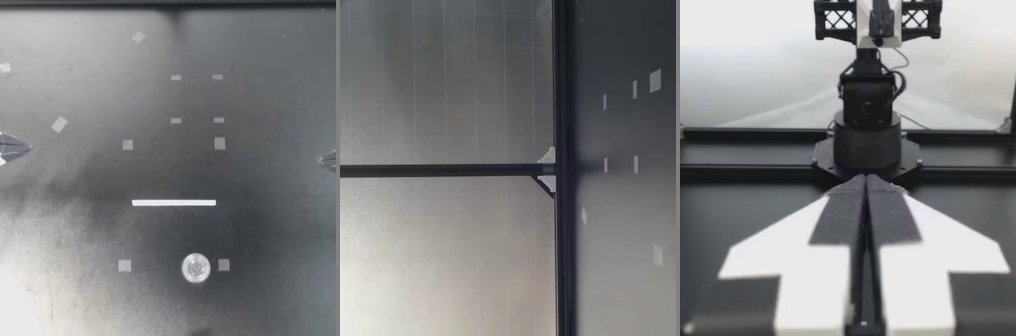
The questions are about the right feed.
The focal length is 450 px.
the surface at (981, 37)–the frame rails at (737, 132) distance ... 0.549 m.
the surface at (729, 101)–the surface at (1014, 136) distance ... 0.623 m.
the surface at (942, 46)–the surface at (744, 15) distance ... 0.421 m.
